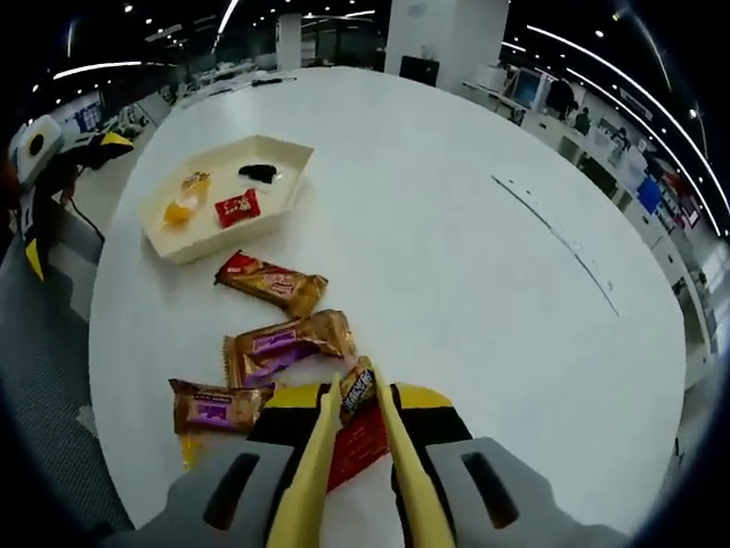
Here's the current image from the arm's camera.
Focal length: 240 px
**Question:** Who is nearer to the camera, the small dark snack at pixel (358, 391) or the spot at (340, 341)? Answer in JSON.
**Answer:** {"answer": "small dark snack at pixel (358, 391)"}

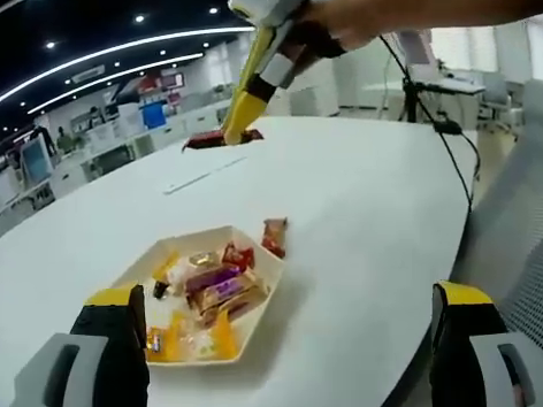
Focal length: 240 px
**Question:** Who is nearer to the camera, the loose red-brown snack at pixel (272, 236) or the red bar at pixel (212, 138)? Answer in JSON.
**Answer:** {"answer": "red bar"}

